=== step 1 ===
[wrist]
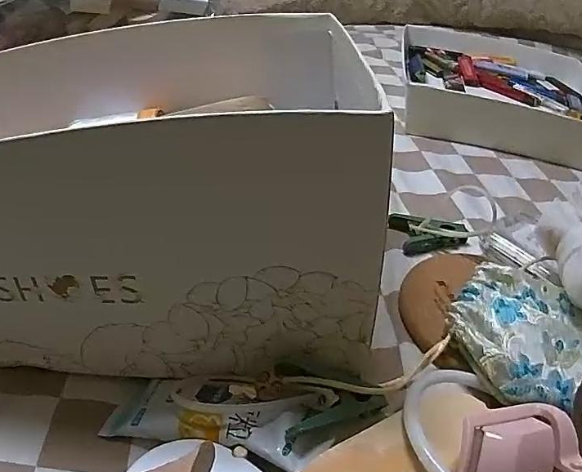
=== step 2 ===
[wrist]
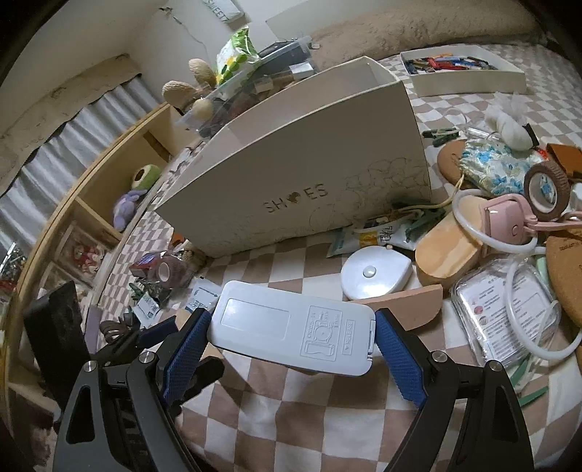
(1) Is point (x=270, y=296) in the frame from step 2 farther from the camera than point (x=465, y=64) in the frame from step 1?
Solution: no
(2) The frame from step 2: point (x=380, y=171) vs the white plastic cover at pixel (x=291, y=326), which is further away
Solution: point (x=380, y=171)
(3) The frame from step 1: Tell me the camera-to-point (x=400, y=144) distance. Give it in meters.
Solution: 0.444
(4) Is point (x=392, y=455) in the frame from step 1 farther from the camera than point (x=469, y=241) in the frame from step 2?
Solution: yes
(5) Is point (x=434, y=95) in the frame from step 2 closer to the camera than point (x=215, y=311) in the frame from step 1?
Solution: no
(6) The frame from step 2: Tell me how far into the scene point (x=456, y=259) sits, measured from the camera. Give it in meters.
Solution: 0.122
